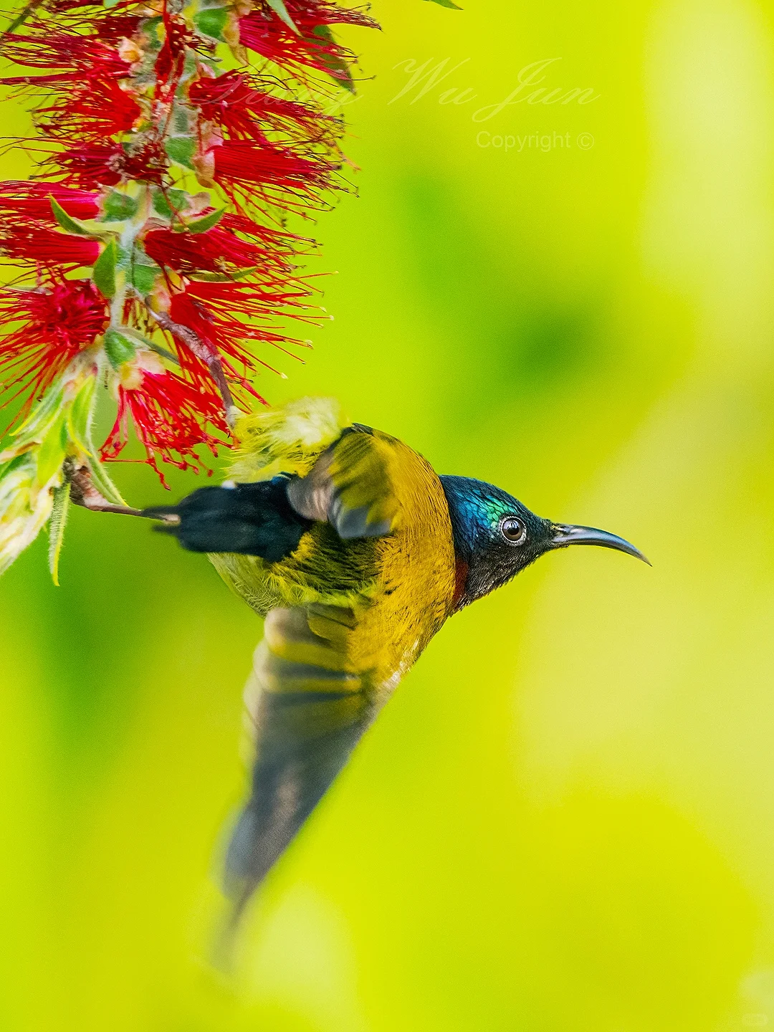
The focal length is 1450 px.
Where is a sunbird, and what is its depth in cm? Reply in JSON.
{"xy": [342, 588], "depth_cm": 24.0}
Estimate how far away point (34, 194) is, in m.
0.216
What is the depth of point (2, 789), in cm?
34.9
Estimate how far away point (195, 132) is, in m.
0.212
